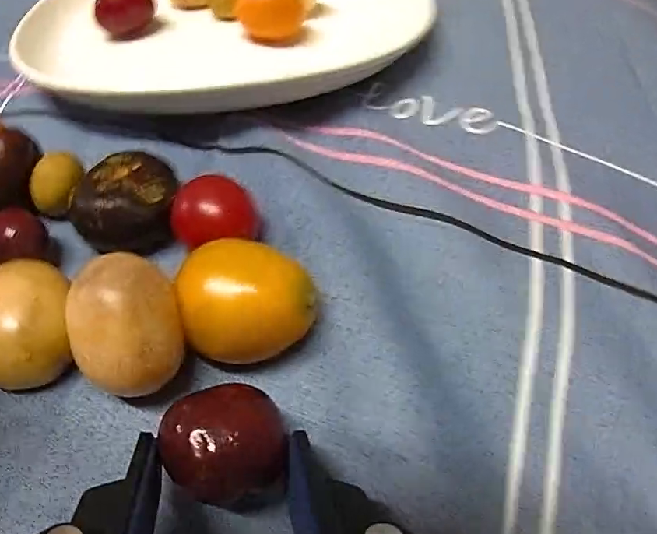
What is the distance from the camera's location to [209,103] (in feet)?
0.617

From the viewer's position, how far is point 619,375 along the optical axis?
0.145 m

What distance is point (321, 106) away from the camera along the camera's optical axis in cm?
22.1

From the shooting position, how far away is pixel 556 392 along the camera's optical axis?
0.142 m

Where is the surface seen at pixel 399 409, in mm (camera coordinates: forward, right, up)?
(136, 22, -41)

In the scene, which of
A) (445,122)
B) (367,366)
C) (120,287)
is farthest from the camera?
(445,122)

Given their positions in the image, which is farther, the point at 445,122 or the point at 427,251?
the point at 445,122

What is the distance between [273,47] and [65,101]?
0.393 feet

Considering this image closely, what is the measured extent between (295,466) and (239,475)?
0.043 ft

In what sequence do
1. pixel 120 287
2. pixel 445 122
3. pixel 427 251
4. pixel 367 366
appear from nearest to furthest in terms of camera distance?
1. pixel 120 287
2. pixel 367 366
3. pixel 427 251
4. pixel 445 122

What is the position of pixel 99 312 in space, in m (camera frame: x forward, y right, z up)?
(0.114, -0.059, -0.011)

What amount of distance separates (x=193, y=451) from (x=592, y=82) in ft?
0.953

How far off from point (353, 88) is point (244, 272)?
143mm

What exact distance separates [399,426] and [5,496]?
12.4 cm

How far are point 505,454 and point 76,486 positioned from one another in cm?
13.0

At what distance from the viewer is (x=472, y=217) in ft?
0.593

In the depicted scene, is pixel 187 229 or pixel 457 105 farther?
pixel 457 105

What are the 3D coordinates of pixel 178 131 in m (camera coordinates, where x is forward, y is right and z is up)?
(0.209, -0.067, 0.065)

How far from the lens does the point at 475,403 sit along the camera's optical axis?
0.458 feet

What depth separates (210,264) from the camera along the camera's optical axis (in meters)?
0.131

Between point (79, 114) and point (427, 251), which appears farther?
point (79, 114)

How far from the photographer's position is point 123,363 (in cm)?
11.3

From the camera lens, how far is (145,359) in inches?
4.50
